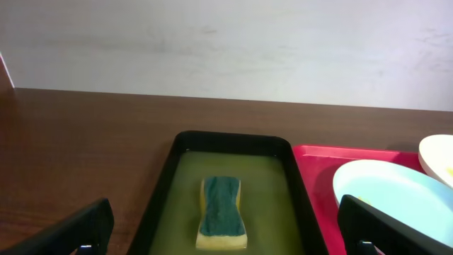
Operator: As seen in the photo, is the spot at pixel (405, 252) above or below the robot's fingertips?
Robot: Below
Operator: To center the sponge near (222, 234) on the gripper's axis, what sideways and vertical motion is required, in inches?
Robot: Left by 0.1 in and down by 5.2 in
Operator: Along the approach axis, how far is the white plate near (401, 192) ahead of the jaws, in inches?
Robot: 7.8 in
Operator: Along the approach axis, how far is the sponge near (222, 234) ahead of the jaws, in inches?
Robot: 3.7 in
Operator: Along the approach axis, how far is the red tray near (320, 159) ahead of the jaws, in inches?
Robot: 10.7 in
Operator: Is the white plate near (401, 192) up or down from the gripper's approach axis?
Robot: Down
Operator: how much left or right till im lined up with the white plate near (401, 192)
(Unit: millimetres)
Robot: Right by 266 mm
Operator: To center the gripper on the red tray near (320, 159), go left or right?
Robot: Right
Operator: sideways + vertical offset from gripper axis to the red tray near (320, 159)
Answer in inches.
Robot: Right by 6.6 in and down by 6.2 in
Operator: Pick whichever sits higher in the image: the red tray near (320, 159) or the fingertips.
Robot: The red tray near (320, 159)
